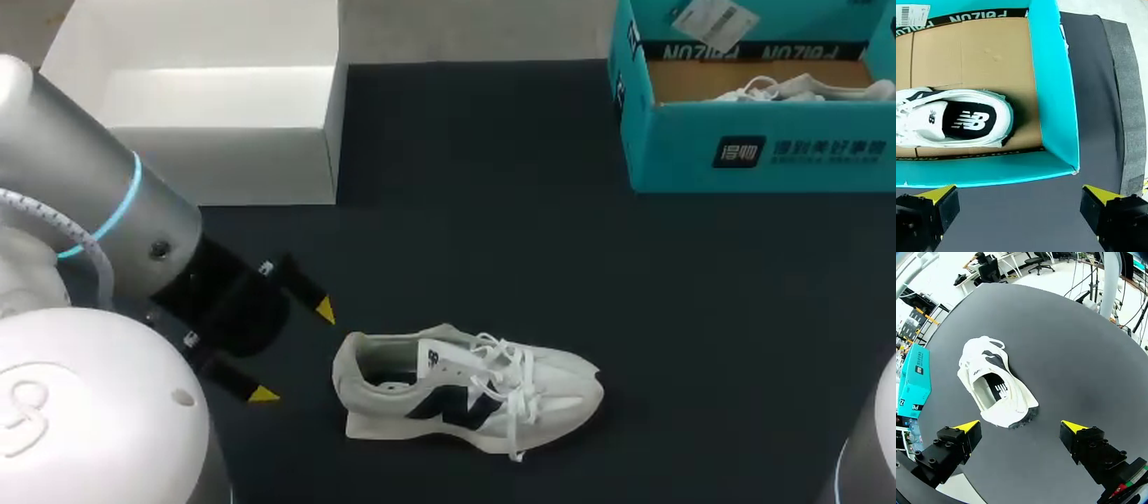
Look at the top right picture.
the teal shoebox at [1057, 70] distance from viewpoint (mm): 202
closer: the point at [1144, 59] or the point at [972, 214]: point at [972, 214]
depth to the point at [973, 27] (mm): 302
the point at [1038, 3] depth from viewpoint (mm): 221
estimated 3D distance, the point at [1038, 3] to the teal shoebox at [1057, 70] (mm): 130
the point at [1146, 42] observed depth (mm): 1217
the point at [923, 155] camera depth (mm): 297
